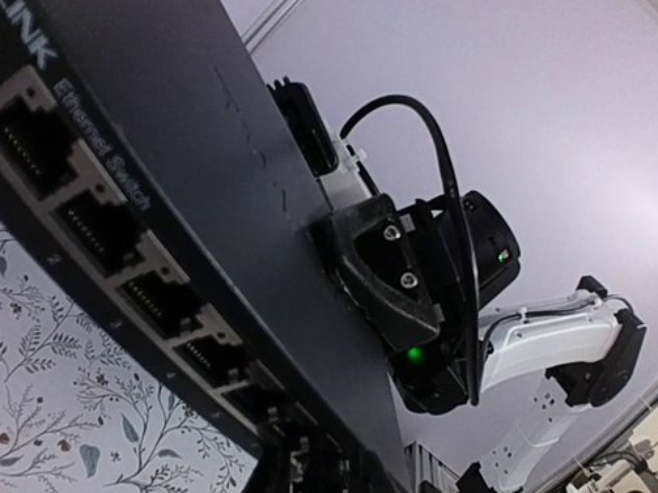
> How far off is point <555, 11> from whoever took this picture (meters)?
0.660 m
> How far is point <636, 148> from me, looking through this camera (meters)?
0.669 m
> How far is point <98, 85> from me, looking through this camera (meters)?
0.044 m
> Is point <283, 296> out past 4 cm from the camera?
Yes
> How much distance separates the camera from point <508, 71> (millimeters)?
694 mm
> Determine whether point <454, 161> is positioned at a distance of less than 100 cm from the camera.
Yes
